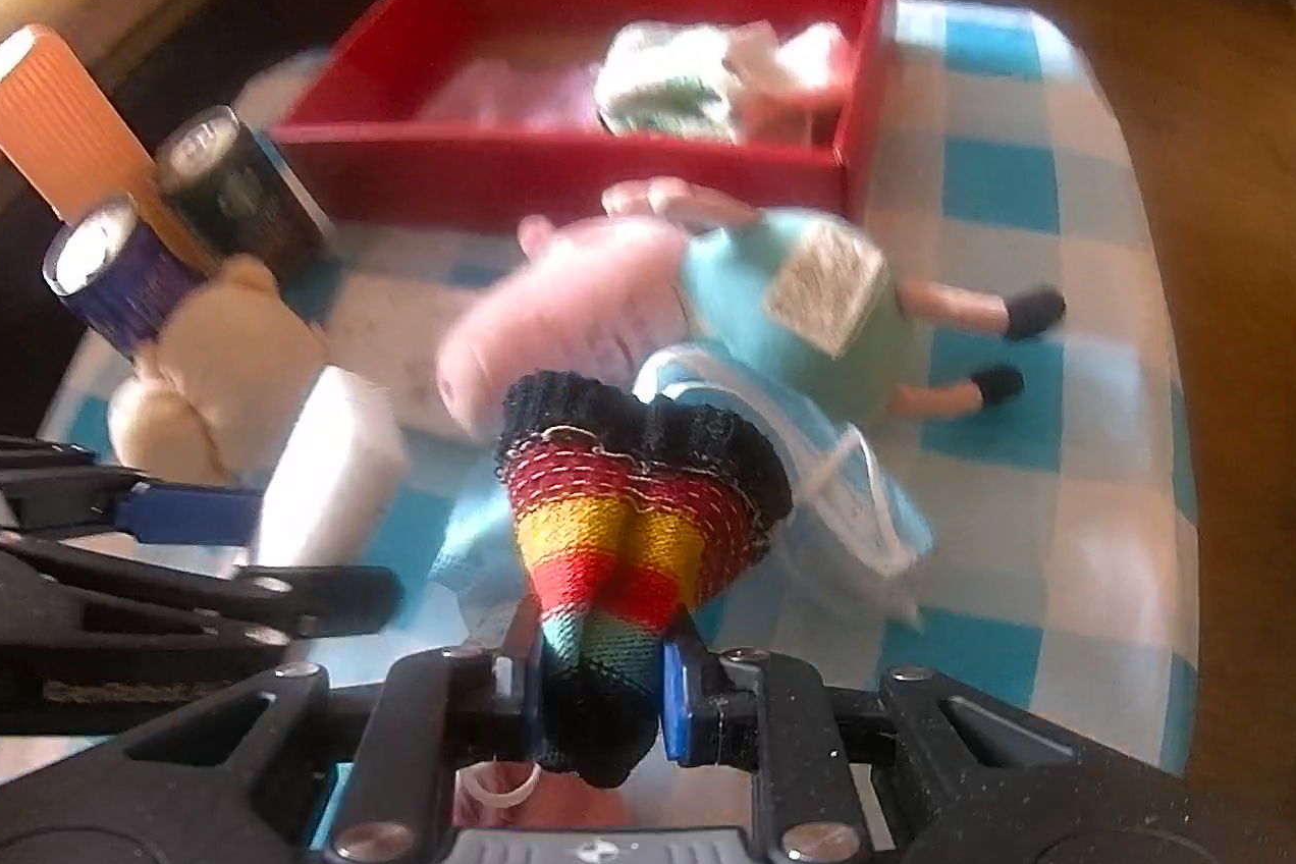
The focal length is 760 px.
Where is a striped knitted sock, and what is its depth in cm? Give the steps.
Location: (643, 507)
Opposite edges: (571, 771), (661, 398)
Span in pixels = sqrt((661 - 571)^2 + (771 - 398)^2) = 384 px
Real span ≈ 6.6 cm
Distance = focal length * real span / span in pixels = 760 * 6.6 / 384 = 13.1 cm
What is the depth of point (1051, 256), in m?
0.271
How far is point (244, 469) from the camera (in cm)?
29.4
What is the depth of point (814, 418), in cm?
21.9
